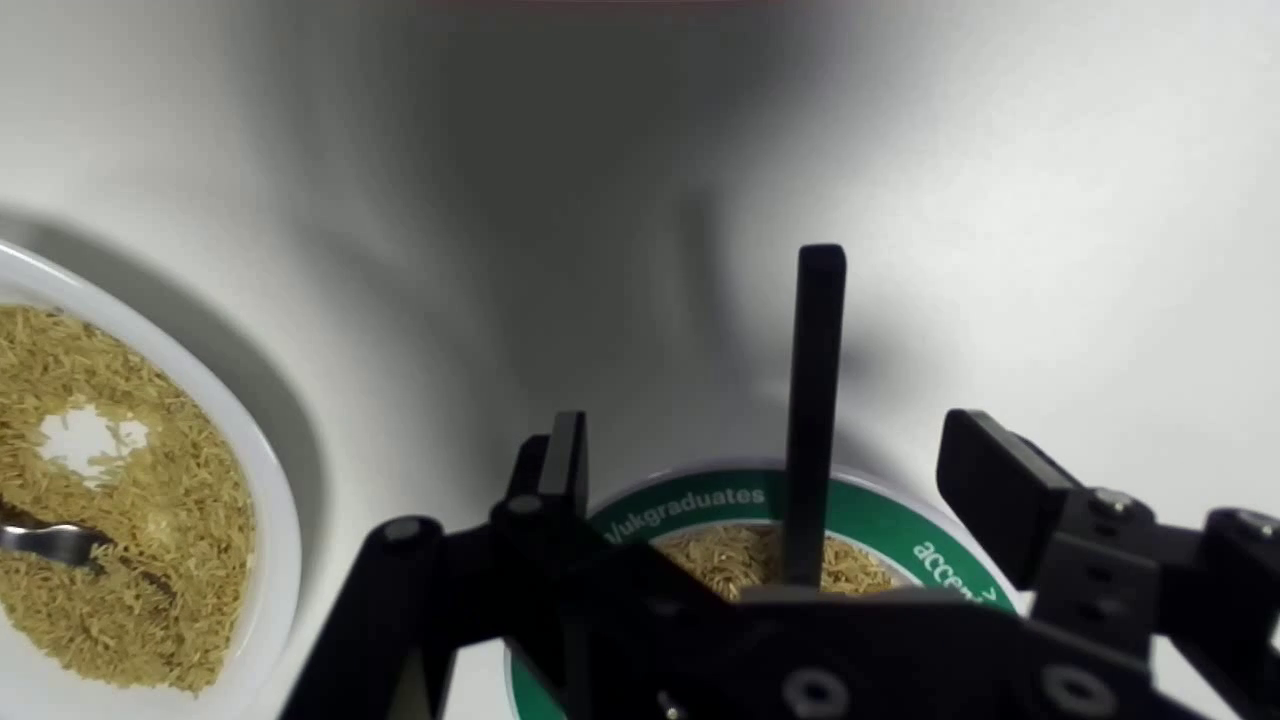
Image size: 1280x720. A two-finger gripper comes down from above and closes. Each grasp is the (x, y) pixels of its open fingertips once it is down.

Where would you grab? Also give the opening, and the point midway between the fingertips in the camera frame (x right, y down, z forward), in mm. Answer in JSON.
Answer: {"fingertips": [[740, 400], [867, 400]], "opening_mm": 32, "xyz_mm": [45, 11, 180]}

